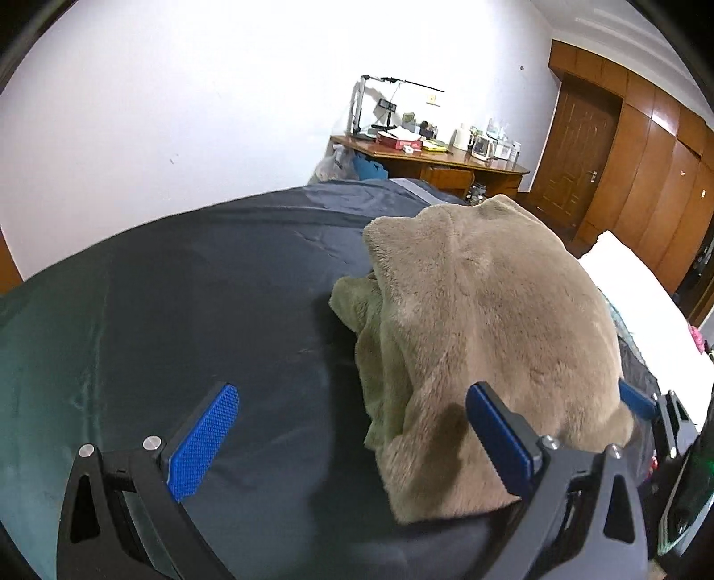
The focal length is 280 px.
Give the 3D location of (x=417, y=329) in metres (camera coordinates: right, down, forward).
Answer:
(0.035, 0.014, 0.145)

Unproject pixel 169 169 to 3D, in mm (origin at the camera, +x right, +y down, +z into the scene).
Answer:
(-1044, -767, 1149)

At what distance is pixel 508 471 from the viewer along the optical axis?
67 mm

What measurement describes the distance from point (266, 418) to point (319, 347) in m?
0.075

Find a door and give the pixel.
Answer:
(576, 161)

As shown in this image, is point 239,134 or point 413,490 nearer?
point 413,490

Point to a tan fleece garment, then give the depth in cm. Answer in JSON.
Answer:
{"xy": [487, 321], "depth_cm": 15.0}

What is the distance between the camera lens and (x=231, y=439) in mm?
158

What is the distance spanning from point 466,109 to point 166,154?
2.341 m

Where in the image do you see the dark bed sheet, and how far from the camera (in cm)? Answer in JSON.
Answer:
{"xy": [201, 290], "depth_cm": 25.0}

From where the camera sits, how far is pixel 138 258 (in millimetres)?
268

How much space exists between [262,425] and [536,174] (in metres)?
4.267

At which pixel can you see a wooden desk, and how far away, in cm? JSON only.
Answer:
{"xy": [446, 165], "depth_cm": 141.2}

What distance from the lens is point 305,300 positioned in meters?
0.259

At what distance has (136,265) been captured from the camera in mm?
259

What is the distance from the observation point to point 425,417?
116mm

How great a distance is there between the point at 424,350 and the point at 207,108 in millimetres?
1639

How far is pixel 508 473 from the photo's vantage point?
0.219 ft

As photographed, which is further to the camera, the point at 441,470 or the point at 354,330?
the point at 354,330

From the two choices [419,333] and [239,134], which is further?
[239,134]

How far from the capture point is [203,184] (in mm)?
1331
